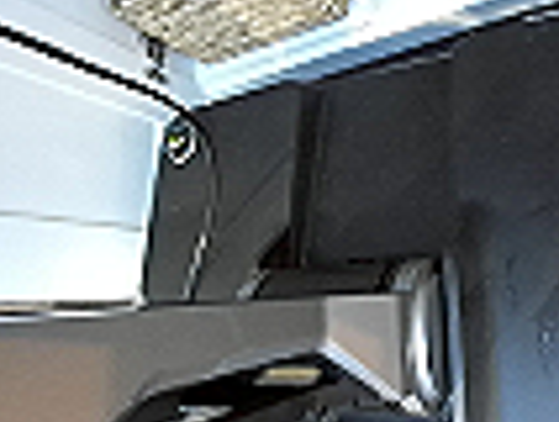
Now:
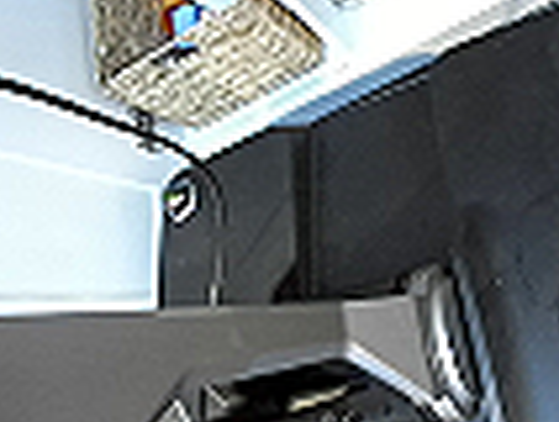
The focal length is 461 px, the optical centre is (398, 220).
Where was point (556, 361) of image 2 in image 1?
[527, 371]
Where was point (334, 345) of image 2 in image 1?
[310, 339]
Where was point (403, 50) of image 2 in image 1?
[431, 17]
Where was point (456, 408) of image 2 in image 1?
[422, 405]
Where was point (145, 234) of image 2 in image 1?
[142, 167]
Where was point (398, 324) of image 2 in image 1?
[377, 322]
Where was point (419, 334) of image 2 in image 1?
[396, 333]
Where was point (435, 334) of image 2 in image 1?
[413, 333]
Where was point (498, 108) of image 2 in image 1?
[516, 105]
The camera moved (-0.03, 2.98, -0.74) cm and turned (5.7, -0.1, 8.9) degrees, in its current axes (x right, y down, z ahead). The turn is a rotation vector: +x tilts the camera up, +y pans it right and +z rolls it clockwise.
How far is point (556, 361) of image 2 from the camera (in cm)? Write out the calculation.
Same point in image 1: (527, 371)
Lens distortion: small
With the camera's turn undone = (527, 371) rotated by (-5.7, 0.1, -8.9) degrees = (559, 400)
Disparity in y = 400 - 361 = 39 px
Pixels from centre = 400 - 220 = 180 px
Depth = (focal length · move down - pixels from centre · move ahead) / disparity = (461 · 2.98 - 180 · (-0.74)) / 39 = (1373.78 - (-133.2)) / 39 = 1506.98 / 39 = 38.6 cm
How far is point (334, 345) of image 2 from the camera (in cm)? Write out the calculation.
Same point in image 1: (310, 339)
Lens distortion: small
With the camera's turn undone = (310, 339) rotated by (-5.7, 0.1, -8.9) degrees = (332, 402)
Disparity in y = 402 - 345 = 57 px
Pixels from centre = 402 - 220 = 182 px
Depth = (focal length · move down - pixels from centre · move ahead) / disparity = (461 · 2.98 - 182 · (-0.74)) / 57 = (1373.78 - (-134.68)) / 57 = 1508.46 / 57 = 26.5 cm
